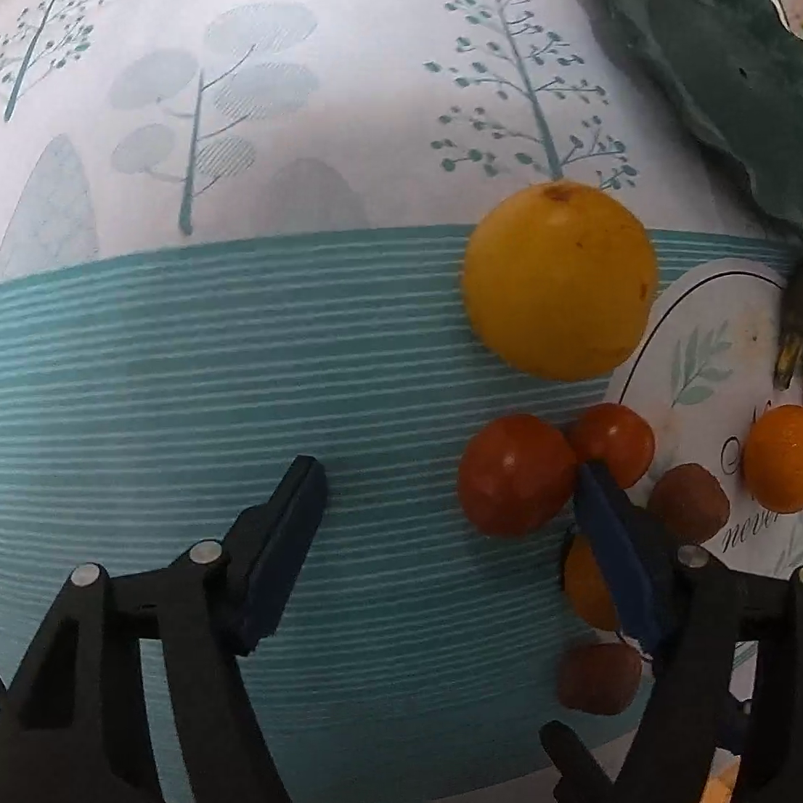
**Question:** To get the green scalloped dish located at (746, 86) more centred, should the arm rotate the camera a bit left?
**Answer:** No.

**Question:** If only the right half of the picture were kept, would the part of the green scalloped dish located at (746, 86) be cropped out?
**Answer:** No.

